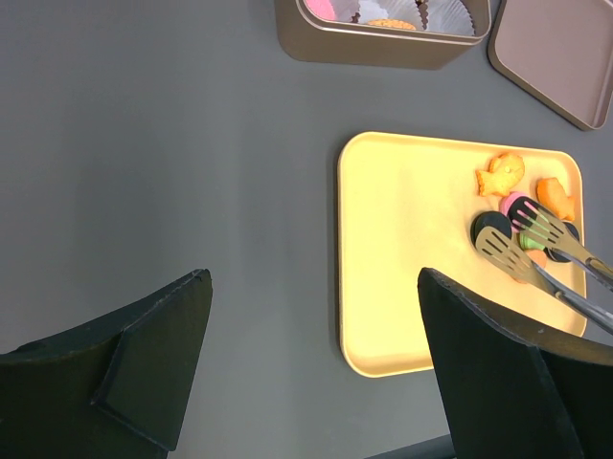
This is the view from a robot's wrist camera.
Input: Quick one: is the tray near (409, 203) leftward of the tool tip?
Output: No
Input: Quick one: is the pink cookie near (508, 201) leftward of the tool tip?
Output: No
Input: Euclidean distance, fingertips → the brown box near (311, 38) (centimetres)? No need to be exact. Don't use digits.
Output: Twenty-three centimetres
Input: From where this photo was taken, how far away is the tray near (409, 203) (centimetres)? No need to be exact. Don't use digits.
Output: Thirty-six centimetres
